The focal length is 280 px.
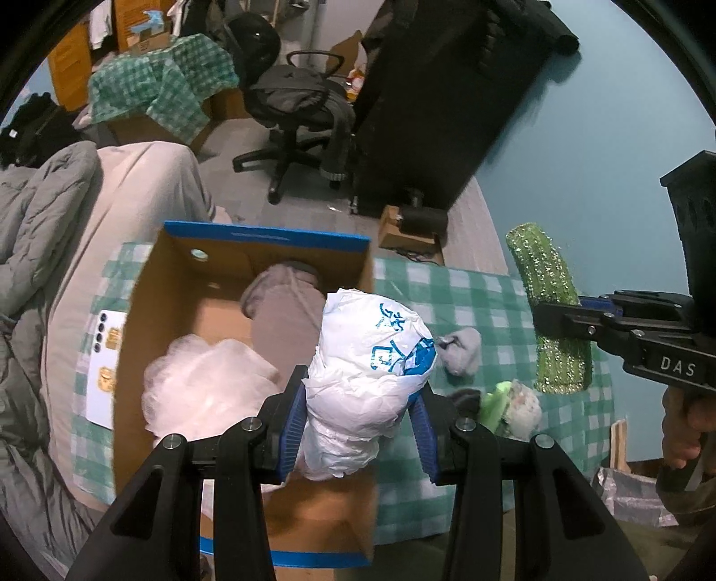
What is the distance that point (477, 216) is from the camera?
1.028 metres

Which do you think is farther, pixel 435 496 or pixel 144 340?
pixel 435 496

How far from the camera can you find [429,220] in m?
1.169

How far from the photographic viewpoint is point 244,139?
1.429m

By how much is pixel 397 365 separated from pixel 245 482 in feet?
0.206

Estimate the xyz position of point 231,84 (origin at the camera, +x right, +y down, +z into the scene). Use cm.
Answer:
(-79.6, -138.0, 119.5)

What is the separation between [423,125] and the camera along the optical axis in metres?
0.820

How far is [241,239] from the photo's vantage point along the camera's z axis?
0.853 feet

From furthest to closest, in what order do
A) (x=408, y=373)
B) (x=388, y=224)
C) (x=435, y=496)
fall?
1. (x=388, y=224)
2. (x=435, y=496)
3. (x=408, y=373)

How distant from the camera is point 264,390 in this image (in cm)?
19.0

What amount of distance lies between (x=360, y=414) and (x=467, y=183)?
48.96 inches

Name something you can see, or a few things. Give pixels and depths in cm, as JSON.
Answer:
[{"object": "green checked cover", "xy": [470, 291], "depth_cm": 41.0}, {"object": "office chair", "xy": [295, 116], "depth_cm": 86.3}, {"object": "dark cabinet", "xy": [425, 103], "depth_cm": 73.0}, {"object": "green cloth", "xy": [545, 277], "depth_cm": 13.4}, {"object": "grey-brown cloth", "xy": [286, 313], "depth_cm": 25.1}, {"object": "open cardboard box", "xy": [178, 286], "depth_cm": 28.6}]

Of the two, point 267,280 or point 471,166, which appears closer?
point 267,280

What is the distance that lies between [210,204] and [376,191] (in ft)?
2.568

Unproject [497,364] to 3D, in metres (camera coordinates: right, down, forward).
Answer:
(0.214, 0.094, 0.371)

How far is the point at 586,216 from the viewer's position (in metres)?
0.501

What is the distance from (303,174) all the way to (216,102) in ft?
3.108

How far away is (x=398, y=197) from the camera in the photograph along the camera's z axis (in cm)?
121.5
